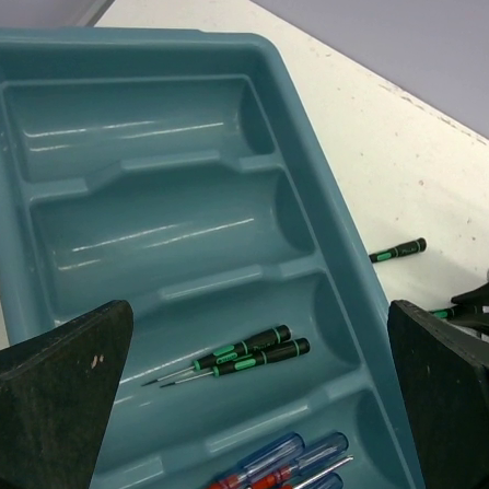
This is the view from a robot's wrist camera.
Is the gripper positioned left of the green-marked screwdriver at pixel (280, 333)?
yes
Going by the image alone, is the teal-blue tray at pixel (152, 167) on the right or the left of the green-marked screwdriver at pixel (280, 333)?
left
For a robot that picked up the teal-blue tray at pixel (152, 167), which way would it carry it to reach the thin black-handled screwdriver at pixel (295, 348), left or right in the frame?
right
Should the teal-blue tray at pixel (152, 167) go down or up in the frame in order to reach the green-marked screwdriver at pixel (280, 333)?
down
